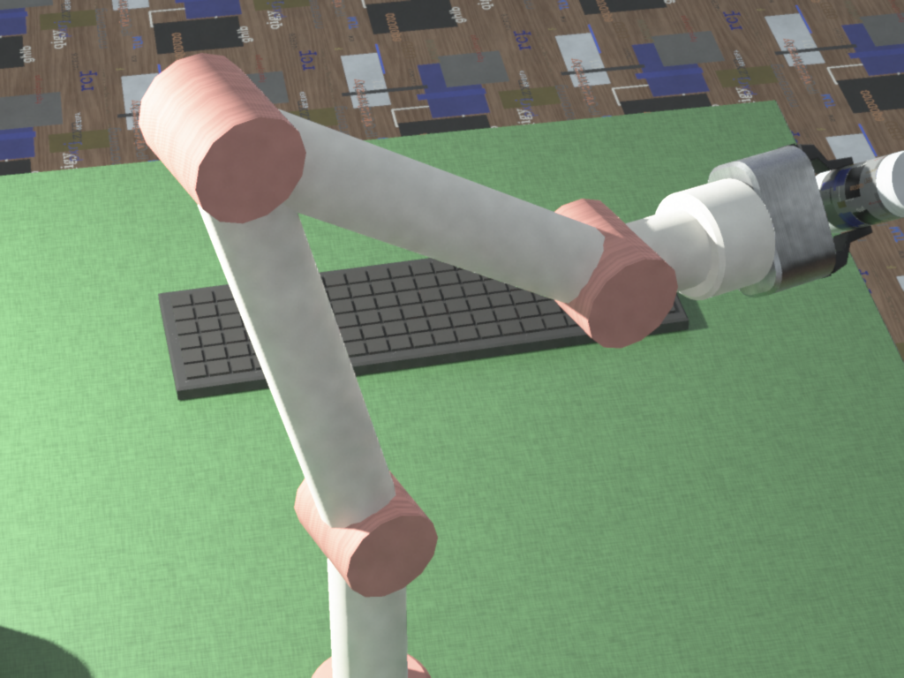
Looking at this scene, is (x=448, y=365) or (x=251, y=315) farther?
(x=448, y=365)

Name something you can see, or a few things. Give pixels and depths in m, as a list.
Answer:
- bottle [863, 192]: 1.619 m

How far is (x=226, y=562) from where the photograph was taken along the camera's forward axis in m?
1.83

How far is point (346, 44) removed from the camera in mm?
4012

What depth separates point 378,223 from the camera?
4.589 feet

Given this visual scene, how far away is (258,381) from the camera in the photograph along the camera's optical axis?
1983 mm

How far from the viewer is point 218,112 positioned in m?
1.30

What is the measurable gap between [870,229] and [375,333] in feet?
1.68

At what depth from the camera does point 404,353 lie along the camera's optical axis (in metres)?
2.00

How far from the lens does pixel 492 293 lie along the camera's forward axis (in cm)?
206.4

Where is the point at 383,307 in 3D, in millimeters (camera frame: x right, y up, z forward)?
(-58, 27, 2048)

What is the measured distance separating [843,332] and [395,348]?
15.01 inches

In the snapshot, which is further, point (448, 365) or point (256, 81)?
point (256, 81)

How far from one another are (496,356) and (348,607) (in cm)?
45.9

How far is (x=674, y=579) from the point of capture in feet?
5.98

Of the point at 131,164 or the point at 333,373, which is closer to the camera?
the point at 333,373

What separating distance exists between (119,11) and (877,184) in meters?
2.66

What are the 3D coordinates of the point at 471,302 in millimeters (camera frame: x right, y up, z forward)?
(17, 31, 2052)
